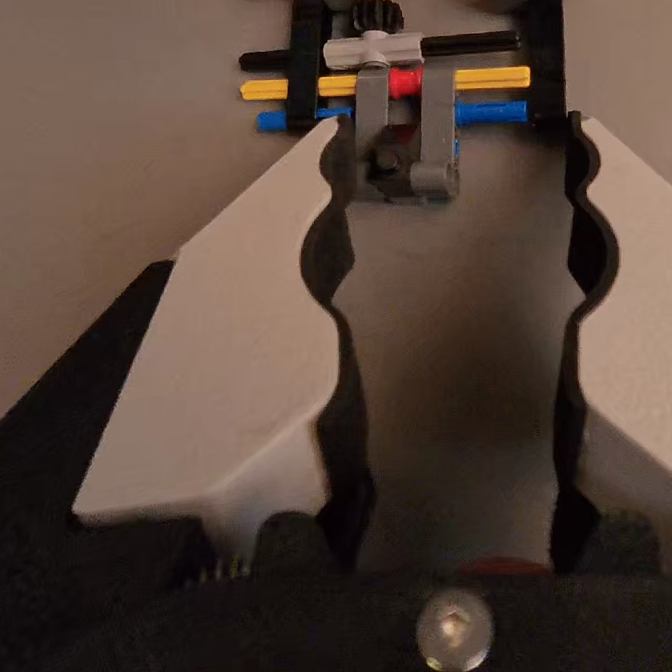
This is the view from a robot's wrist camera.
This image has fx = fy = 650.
In this image, the depth of the spot at pixel (263, 212) is roughly 4.0 inches.
The estimated depth of the spot at pixel (106, 102) from the camera is 6.8 inches.
Straight-line distance, the spot at pixel (171, 307) to the spot at pixel (467, 25): 4.2 inches.
